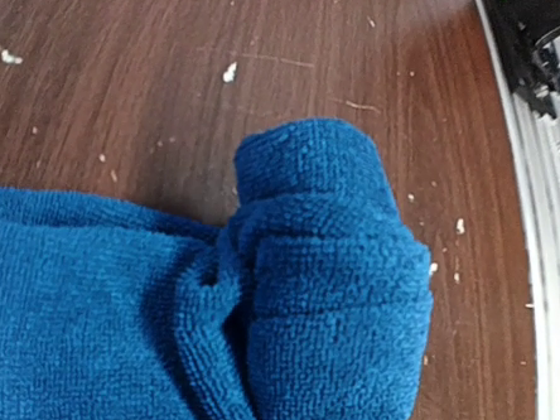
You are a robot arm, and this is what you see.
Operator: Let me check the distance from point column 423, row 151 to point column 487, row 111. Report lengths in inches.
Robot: 3.5 inches
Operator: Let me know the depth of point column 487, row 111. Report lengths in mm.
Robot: 231 millimetres
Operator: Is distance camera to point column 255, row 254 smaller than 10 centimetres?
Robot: yep
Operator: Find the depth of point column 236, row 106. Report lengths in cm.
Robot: 13.1 centimetres
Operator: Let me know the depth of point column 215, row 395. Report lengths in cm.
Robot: 7.7 centimetres
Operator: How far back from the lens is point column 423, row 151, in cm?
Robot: 17.7 centimetres
